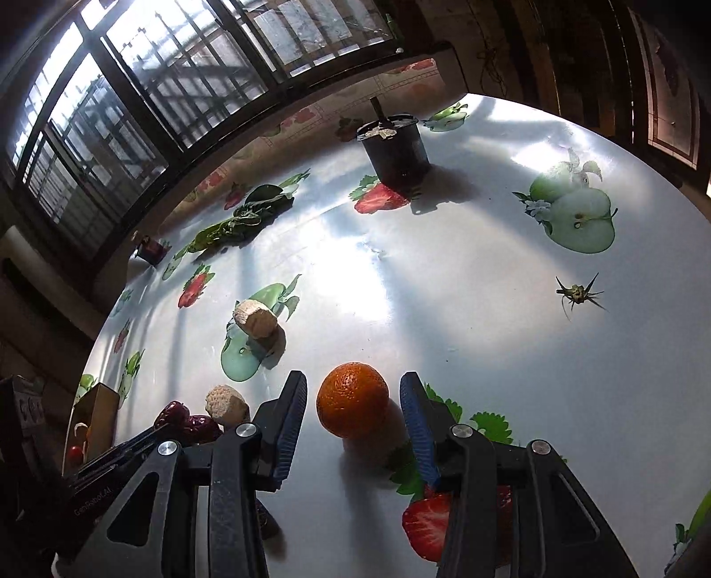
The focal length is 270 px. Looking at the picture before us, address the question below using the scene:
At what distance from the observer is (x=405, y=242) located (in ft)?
0.635

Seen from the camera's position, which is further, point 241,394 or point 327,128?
point 327,128

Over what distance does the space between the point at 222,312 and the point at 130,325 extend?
330 mm

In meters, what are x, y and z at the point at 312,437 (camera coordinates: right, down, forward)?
(-0.021, 0.070, 0.135)

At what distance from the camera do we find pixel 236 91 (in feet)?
2.866

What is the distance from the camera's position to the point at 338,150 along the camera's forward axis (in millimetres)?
390

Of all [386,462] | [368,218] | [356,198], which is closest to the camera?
[386,462]

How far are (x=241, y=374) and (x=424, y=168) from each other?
247 mm

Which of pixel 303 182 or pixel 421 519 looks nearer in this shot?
pixel 421 519

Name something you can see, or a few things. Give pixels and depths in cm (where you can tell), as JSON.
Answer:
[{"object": "small orange", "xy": [352, 406], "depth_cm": 10.8}, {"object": "small dried stem", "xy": [578, 292], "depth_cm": 11.1}, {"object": "black pot", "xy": [393, 149], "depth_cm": 21.7}, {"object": "cardboard box", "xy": [96, 414]}]

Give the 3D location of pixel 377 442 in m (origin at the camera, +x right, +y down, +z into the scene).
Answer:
(0.013, 0.065, 0.120)

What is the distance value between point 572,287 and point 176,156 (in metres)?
1.572

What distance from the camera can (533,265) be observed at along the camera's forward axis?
5.31 inches

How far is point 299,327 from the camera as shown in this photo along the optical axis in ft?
0.619

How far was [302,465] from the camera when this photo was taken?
0.127m

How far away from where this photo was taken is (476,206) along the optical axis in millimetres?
184

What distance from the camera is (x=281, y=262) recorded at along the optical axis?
0.822ft

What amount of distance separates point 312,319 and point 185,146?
4.689 feet
